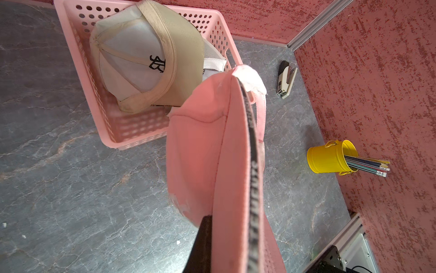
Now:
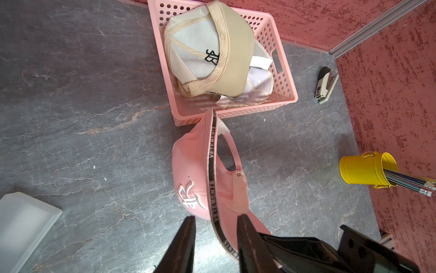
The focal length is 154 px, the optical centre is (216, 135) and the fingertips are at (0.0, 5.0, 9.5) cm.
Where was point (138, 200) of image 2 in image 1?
[77, 250]
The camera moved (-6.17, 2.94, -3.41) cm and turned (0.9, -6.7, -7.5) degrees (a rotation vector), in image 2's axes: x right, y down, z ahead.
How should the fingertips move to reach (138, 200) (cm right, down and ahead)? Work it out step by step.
In image 1: (77, 250)
Lens distortion: small
Corrected for the turn = (77, 250) rotated by (-0.9, 6.7, 7.5) degrees = (93, 226)
Disparity in x = 93 - 138 = -45 px
Pixels from centre = 93 - 216 = -123 px
Depth = (focal length * move right - pixels from centre * move ahead) / disparity = (154 * (-6.17) - (-123) * (-3.41)) / (-45) = (-950.18 - 419.43) / (-45) = -1369.61 / (-45) = 30.4 cm
Right of the camera: about -15.4 cm
Down from the camera: about 12.0 cm
From the fingertips = (right, down, depth) - fingertips = (-15.4, 12.0, 30.4) - (0.0, 5.0, 9.5) = (-15.4, 7.0, 20.9) cm
If I closed now, would that point be between the fingertips? no
